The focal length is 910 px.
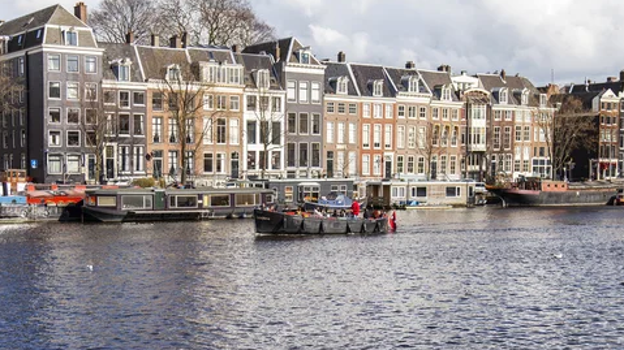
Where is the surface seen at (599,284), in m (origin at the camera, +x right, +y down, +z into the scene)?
(14.42, 5.48, 45.81)

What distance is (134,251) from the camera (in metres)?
55.3

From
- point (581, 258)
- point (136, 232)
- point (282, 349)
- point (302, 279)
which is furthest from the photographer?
point (136, 232)

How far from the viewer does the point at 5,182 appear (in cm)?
7614

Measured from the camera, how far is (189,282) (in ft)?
145

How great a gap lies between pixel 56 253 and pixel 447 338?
28903mm

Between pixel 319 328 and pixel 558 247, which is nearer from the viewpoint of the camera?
pixel 319 328

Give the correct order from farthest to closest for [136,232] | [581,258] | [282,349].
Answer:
[136,232] → [581,258] → [282,349]

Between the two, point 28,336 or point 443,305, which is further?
point 443,305

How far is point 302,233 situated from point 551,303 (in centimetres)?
2924

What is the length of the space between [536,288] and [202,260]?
61.1ft

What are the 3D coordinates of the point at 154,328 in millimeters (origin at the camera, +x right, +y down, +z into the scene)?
(-5933, 5787, 34104)

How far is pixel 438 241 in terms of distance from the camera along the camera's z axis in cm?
6471

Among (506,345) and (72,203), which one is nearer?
(506,345)

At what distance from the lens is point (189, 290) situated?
41953mm

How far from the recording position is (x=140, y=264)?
49.8 meters

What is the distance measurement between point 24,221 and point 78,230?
8696mm

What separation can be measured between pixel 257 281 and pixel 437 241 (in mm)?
22886

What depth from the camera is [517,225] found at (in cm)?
7951

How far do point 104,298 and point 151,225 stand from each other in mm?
34524

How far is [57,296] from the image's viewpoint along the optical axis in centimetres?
4031

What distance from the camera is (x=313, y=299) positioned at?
4041 cm

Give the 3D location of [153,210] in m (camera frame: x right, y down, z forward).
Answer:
(-13.66, 3.03, 77.83)
